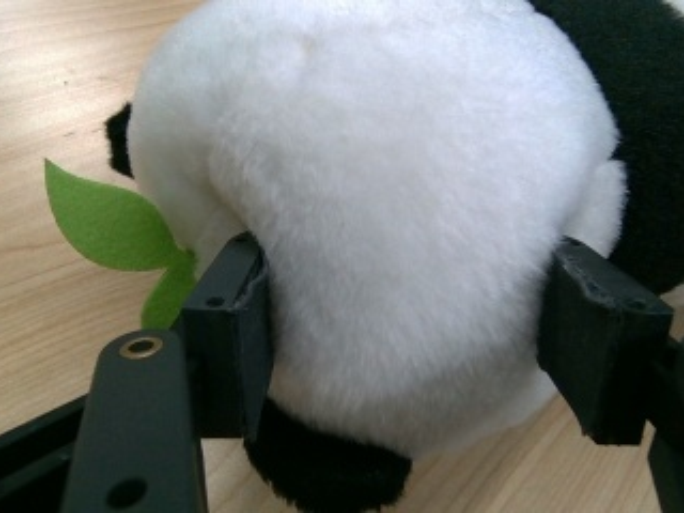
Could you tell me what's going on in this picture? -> A robot gripper's two dark jaws are closed around a white and black plush toy with green leaves, above a light wooden surface.
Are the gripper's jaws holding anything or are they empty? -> They are holding a soft toy between them.
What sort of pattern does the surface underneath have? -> A light wood grain
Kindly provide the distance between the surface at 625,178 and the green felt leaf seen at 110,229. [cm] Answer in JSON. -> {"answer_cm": 16.5}
